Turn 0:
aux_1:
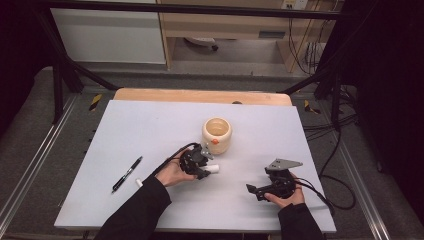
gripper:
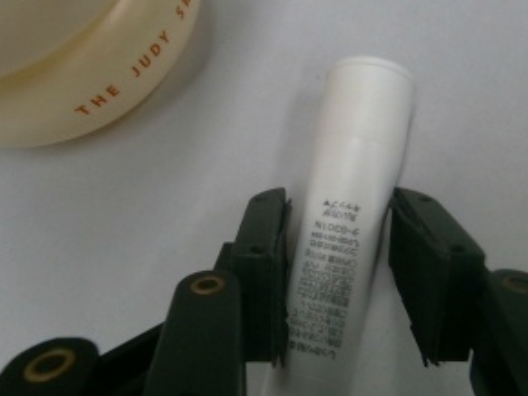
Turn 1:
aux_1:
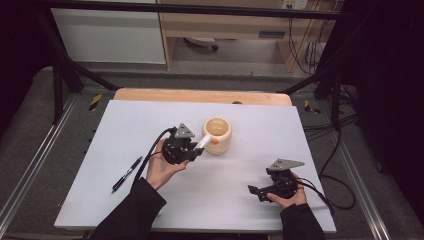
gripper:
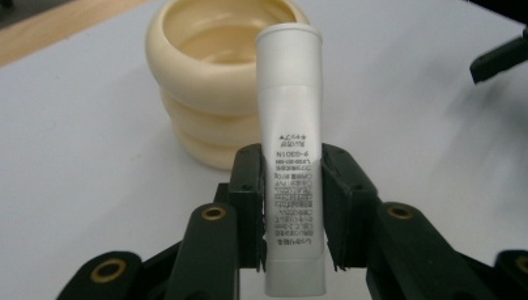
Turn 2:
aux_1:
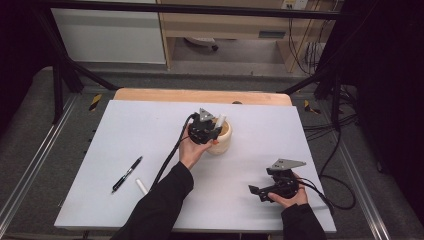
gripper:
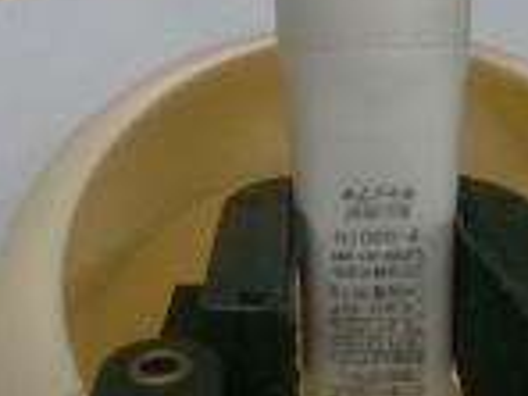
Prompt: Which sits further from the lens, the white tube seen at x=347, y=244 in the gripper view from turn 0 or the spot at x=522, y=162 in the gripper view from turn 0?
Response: The spot at x=522, y=162 in the gripper view from turn 0

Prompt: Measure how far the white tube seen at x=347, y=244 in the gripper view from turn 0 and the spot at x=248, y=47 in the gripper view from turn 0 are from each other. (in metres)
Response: 0.079 meters

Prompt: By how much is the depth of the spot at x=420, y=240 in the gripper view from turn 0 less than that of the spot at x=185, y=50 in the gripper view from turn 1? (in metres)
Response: 0.130 meters

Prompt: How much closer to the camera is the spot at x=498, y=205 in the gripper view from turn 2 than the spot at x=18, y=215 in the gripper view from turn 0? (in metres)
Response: 0.036 meters

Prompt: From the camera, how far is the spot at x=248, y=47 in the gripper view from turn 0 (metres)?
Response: 0.128 meters

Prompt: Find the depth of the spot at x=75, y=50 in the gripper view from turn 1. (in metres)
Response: 0.289 meters

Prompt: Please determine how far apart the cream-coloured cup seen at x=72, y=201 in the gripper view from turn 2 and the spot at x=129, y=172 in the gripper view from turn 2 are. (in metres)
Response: 0.014 meters

